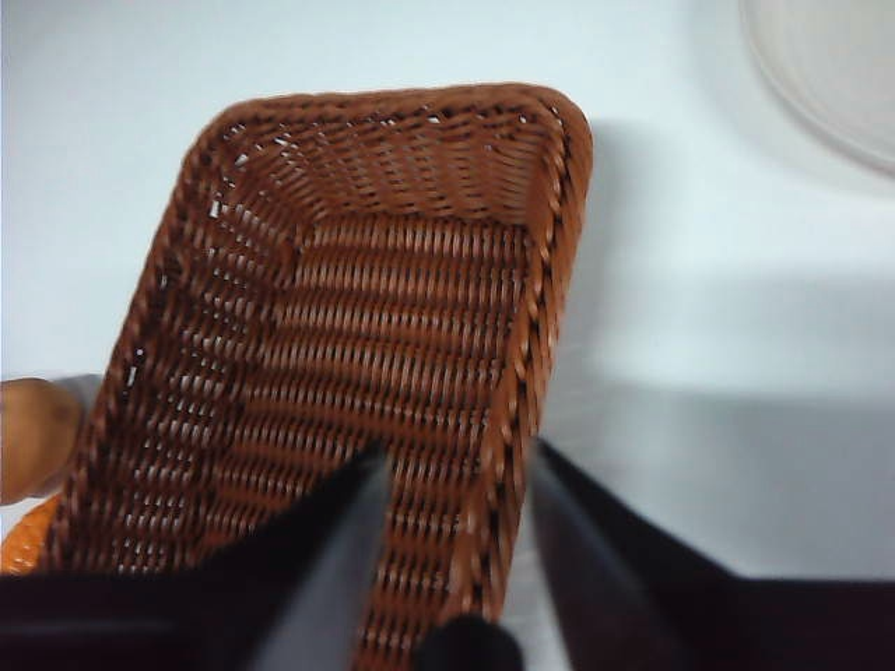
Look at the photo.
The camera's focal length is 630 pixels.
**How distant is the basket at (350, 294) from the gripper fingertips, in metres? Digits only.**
0.192

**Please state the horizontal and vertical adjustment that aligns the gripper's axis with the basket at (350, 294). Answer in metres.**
left: 0.053 / down: 0.022

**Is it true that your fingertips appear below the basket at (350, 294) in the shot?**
yes

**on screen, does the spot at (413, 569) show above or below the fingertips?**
below

